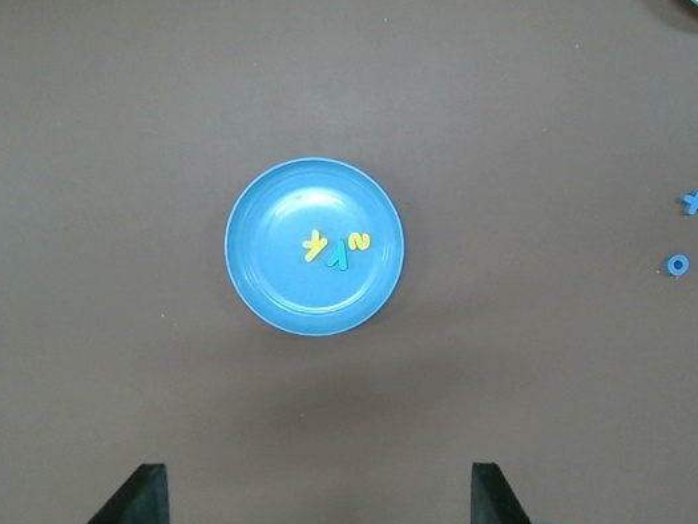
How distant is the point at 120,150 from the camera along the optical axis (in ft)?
1.904

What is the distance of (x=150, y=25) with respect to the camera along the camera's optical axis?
0.566 meters

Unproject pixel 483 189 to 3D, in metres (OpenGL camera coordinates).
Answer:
(0.154, 0.083, -0.592)

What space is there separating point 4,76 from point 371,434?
0.580m

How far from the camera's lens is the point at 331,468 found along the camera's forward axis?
2.055 ft

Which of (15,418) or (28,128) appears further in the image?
(15,418)

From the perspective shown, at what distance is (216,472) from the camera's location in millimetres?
625

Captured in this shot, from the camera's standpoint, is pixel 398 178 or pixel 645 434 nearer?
pixel 398 178

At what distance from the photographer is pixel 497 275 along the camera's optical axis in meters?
0.603

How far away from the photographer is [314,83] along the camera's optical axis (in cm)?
57.6

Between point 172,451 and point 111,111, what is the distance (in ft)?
1.325

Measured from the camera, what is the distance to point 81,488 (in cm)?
62.5

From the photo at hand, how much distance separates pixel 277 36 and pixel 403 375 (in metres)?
0.411

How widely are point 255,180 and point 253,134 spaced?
57 millimetres

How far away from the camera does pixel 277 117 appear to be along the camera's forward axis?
57.9cm

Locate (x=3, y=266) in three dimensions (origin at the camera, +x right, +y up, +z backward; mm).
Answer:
(-399, -6, -593)

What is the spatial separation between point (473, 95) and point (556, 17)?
0.401ft

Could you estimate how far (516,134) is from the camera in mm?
585

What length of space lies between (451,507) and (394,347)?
0.727ft

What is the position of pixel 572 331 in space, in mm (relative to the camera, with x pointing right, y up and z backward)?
(268, -84, -612)

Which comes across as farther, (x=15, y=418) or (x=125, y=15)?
(x=15, y=418)
